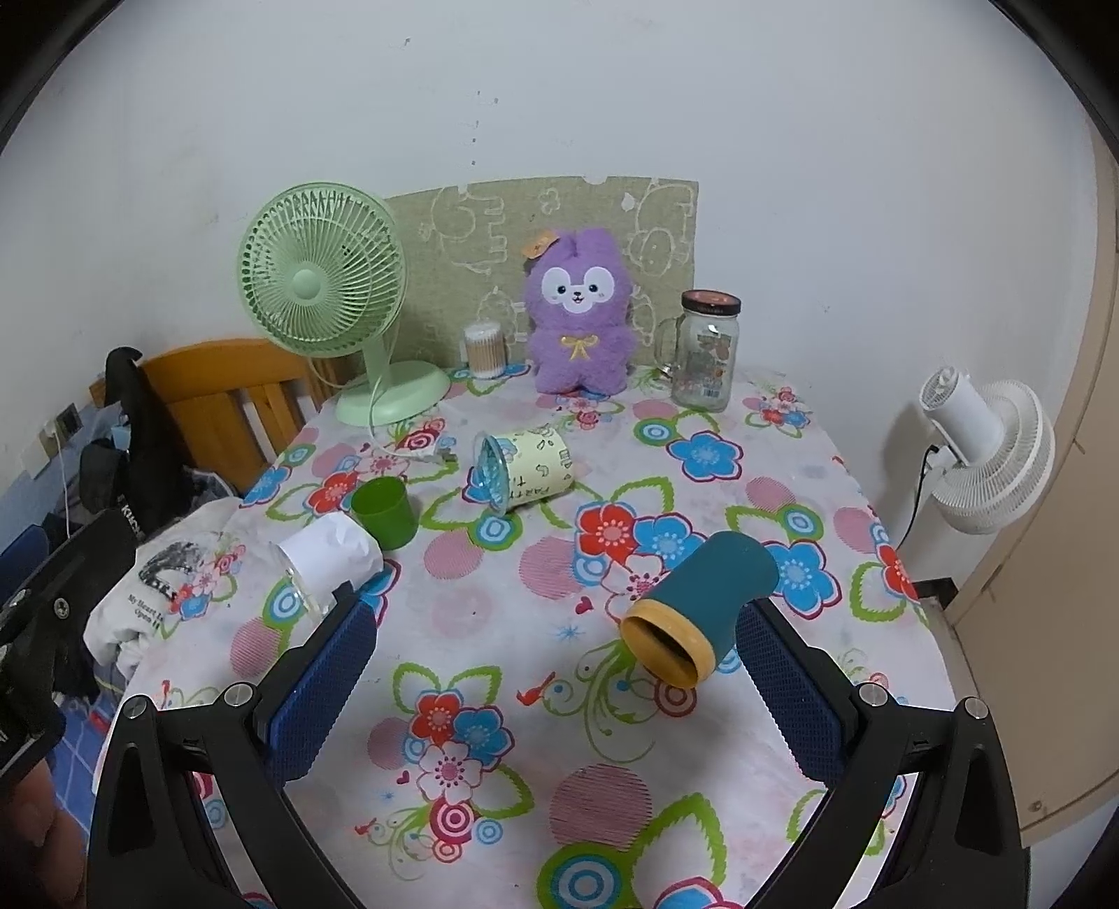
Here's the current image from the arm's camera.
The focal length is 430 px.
How wide do my fingers need to spread to hold the small container located at (483, 339)?
Answer:
62 mm wide.
Length of the straight line joining the purple plush located at (577, 291) and the small container located at (483, 339)?
Answer:
The distance is about 157 mm.
Which is further into the scene, the purple plush or the green cup?
Answer:
The more distant is the purple plush.
How far into the scene is the small container located at (483, 339), counting from the camera?
Answer:
It's about 583 mm away.
